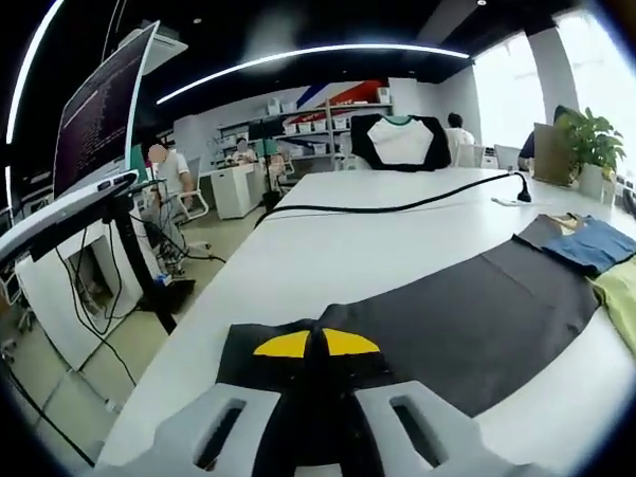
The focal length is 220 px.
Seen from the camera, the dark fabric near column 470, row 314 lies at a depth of 0.11m.
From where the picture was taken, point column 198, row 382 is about 0.09m away.
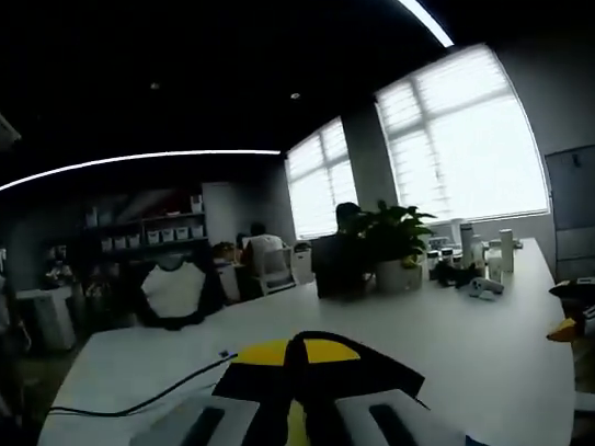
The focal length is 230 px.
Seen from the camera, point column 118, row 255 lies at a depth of 3.71m.
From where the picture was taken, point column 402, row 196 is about 2.52m away.
